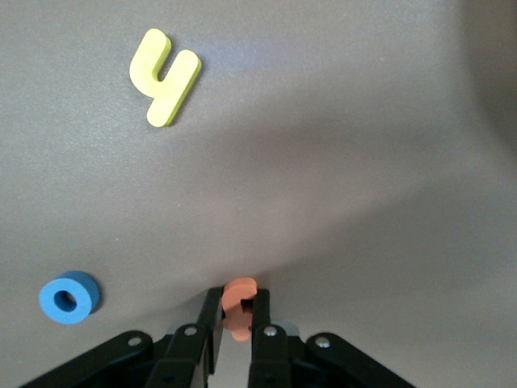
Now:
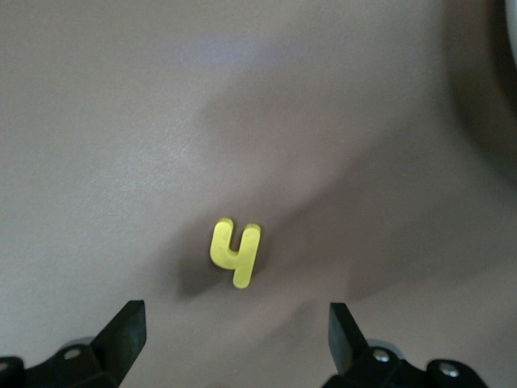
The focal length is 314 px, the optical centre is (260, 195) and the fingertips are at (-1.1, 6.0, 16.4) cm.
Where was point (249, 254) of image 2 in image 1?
[176, 85]
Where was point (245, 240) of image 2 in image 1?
[176, 65]
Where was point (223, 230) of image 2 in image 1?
[155, 42]
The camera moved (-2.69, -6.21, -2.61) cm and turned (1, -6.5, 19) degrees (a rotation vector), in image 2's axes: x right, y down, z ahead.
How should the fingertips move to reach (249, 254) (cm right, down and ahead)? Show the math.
Match in image 1: (176, 85)
Lens distortion: small
With the camera's turn undone = (176, 85) rotated by (-1, 6.5, -19) degrees = (184, 120)
Shift in y = 120 − 254 = -134 px
Pixels from centre = 120 − 195 = -75 px
Depth = (focal length × move down − pixels from centre × move ahead) / shift = (314 × (-6.21) − (-75) × (-2.61)) / (-134) = (-1949.94 − 195.75) / (-134) = -2145.69 / (-134) = 16.0 cm
Right of the camera = (x − centre x) × depth / focal length = (249 − 260) × 16.0 / 314 = -0.6 cm
Down from the camera = (y − centre y) × depth / focal length = (254 − 195) × 16.0 / 314 = 3.0 cm
From the fingertips = (right, down, depth) − fingertips = (-0.6, 3.0, 16.0) − (-1.1, 6.0, 16.4) = (0.5, -3.0, -0.4) cm
Would closing now pinch that exact spot? no
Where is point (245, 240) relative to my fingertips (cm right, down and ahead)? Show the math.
Match in image 1: (176, 65)
Lens distortion: small
With the camera's turn undone = (176, 65) rotated by (-1, 6.5, -19) degrees = (178, 102)
Shift in y = 102 − 240 = -138 px
Pixels from centre = 102 − 195 = -93 px
Depth = (focal length × move down − pixels from centre × move ahead) / shift = (314 × (-6.21) − (-93) × (-2.61)) / (-138) = (-1949.94 − 242.73) / (-138) = -2192.67 / (-138) = 15.9 cm
Right of the camera = (x − centre x) × depth / focal length = (245 − 260) × 15.9 / 314 = -0.8 cm
Down from the camera = (y − centre y) × depth / focal length = (240 − 195) × 15.9 / 314 = 2.3 cm
From the fingertips = (right, down, depth) − fingertips = (-0.8, 2.3, 15.9) − (-1.1, 6.0, 16.4) = (0.3, -3.7, -0.5) cm
Would closing now pinch that exact spot? no
